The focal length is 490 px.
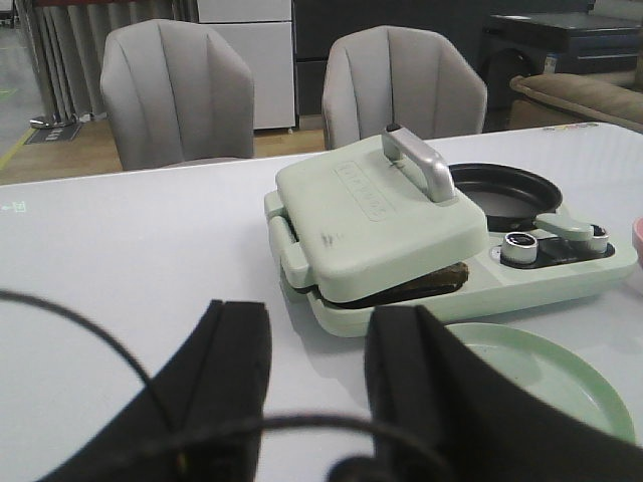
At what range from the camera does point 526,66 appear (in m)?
2.160

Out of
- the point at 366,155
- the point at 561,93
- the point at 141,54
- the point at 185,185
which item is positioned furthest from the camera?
the point at 561,93

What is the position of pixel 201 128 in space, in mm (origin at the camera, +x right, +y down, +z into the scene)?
(-427, -320, 1744)

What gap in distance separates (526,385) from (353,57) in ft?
3.749

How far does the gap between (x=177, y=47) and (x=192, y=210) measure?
3.608 ft

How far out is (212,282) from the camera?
0.583 meters

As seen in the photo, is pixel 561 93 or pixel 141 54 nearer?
pixel 141 54

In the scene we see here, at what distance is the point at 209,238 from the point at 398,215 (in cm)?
30.9

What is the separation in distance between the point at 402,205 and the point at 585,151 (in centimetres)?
64.8

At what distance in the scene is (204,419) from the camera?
0.074 metres

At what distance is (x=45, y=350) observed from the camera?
48.6 cm

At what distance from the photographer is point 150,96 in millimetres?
1628

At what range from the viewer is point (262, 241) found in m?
0.666

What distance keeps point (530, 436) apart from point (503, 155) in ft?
3.112

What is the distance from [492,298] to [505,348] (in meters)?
0.048

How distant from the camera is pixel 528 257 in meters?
0.496

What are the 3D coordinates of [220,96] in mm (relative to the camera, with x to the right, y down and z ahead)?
(-350, -418, 1698)

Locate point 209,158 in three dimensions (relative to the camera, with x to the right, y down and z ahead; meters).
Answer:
(-0.409, -0.219, 1.788)

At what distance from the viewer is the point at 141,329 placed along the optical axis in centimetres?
51.1

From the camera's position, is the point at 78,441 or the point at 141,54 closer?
the point at 78,441

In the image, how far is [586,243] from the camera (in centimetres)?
51.5

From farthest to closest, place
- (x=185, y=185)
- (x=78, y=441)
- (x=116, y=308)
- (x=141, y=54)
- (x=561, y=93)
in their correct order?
(x=561, y=93), (x=141, y=54), (x=185, y=185), (x=116, y=308), (x=78, y=441)

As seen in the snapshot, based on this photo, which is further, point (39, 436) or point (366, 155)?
point (366, 155)
